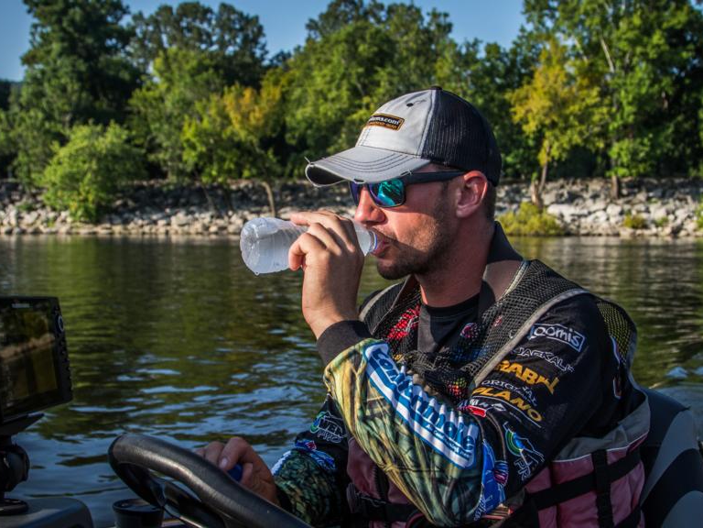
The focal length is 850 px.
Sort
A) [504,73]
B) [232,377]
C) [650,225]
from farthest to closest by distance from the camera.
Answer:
[504,73] > [650,225] > [232,377]

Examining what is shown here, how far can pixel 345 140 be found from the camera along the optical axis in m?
46.3

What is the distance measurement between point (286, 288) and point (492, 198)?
1578 centimetres

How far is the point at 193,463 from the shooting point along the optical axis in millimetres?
1795

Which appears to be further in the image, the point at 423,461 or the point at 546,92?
the point at 546,92

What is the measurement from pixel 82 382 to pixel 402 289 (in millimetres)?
6999

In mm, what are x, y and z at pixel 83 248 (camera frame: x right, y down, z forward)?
(-10131, -571, 31871)

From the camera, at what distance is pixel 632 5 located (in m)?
43.7

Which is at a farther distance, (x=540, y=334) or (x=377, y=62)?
(x=377, y=62)

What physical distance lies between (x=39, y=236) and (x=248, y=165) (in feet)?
39.0

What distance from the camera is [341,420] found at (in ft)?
8.90

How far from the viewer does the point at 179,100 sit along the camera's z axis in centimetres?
5015

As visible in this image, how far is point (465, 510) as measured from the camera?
1824 mm

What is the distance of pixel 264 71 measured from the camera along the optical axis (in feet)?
210

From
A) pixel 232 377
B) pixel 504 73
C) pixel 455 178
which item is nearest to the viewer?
pixel 455 178

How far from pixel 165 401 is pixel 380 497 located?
20.0 feet

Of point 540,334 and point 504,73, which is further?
point 504,73

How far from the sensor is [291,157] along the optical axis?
52.3 meters

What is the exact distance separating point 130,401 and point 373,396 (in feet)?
22.0

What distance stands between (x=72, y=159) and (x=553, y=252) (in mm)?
31472

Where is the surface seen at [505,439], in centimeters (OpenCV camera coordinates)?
(34, 39, 188)

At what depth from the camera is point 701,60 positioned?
151ft

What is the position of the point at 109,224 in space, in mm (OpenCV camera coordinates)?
(-13562, -2230, 47202)
